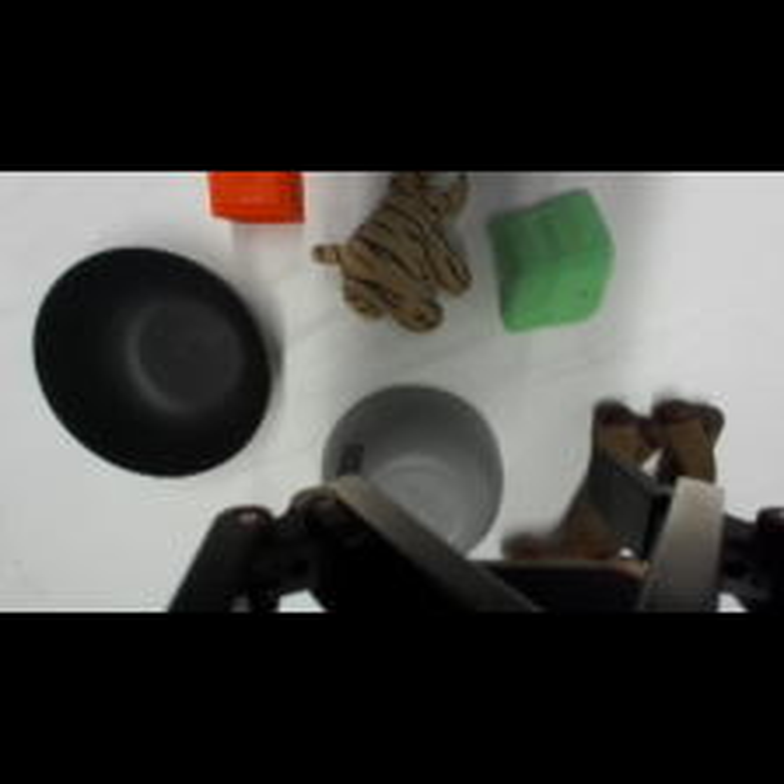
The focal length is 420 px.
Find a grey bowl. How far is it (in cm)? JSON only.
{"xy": [414, 460], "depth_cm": 34.5}
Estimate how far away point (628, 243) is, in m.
0.36
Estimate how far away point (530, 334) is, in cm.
37.8
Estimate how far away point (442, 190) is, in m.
0.35
